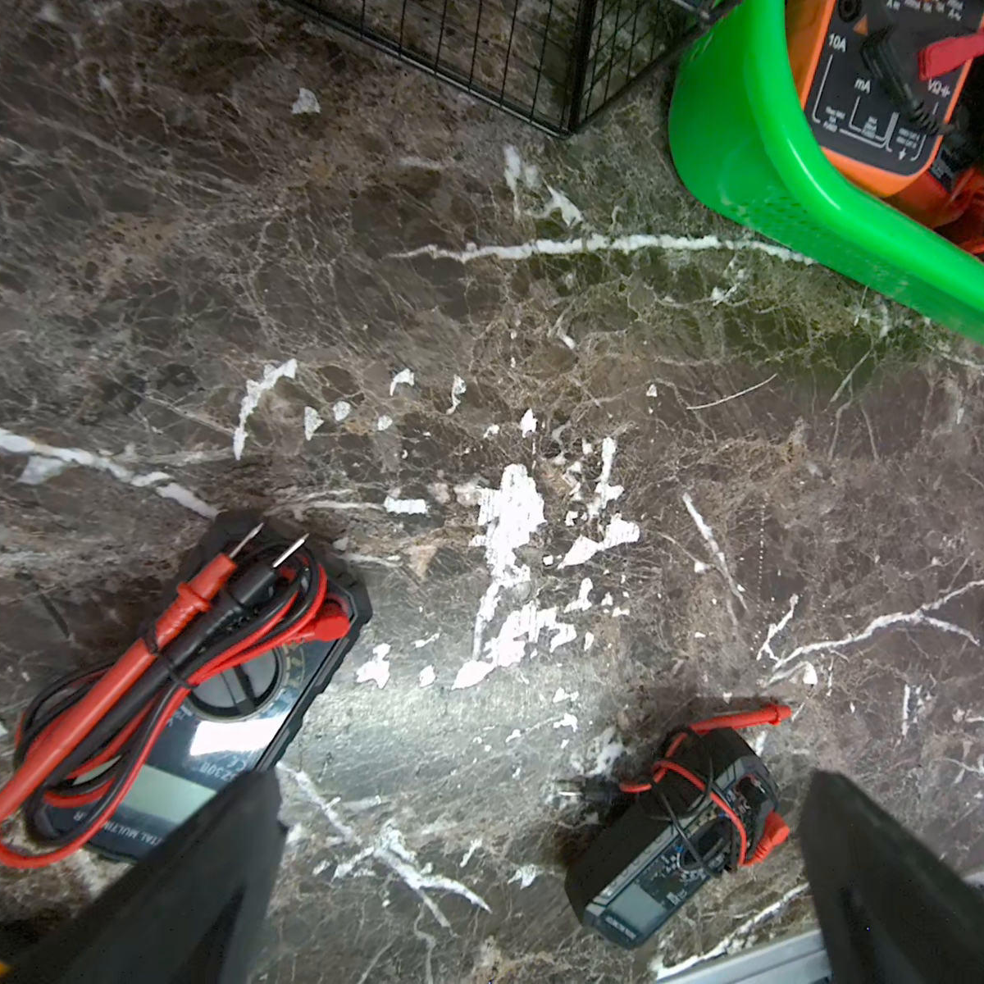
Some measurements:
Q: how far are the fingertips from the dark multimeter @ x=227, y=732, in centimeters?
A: ~15.7 cm
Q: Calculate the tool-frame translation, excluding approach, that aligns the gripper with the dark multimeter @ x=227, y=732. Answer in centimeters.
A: left by 11.3 cm / down by 7.5 cm
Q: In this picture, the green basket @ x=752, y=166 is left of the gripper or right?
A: right
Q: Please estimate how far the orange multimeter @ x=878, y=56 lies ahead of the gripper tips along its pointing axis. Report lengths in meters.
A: ~0.182 m
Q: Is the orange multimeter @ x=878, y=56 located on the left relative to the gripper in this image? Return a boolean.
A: false
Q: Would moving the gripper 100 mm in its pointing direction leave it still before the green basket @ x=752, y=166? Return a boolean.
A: true
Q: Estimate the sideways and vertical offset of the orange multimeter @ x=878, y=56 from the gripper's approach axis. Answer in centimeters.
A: right by 12.3 cm / up by 13.0 cm
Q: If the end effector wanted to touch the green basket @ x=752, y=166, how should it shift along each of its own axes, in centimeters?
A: right by 8.6 cm / up by 9.7 cm / forward by 19.2 cm
